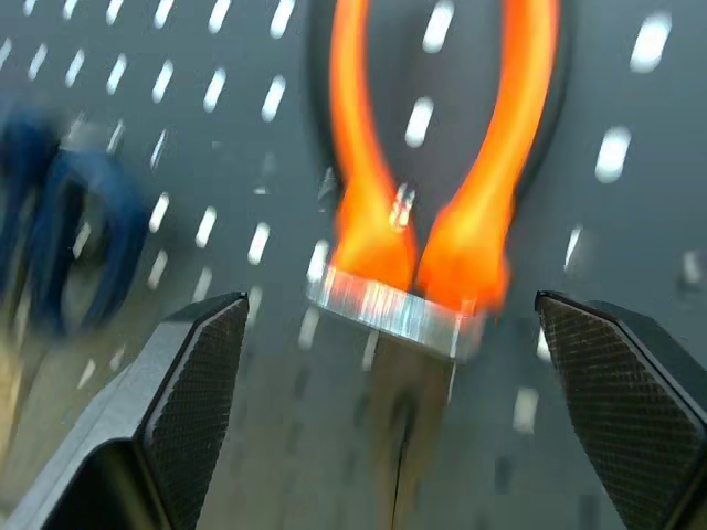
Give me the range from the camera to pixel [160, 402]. 2.5in.
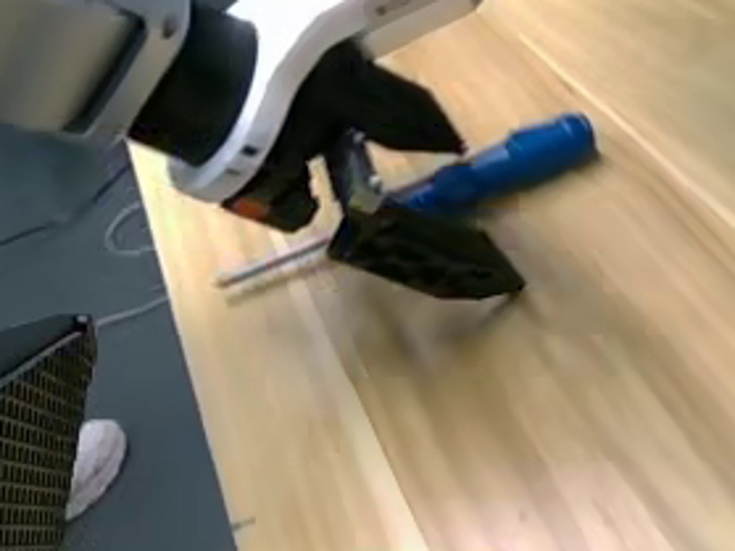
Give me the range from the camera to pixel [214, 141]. 12.6in.
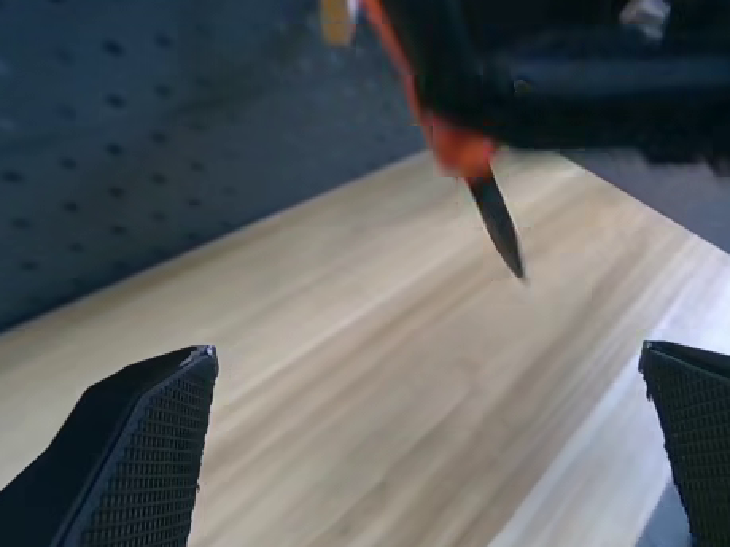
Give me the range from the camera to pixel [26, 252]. 12.2in.
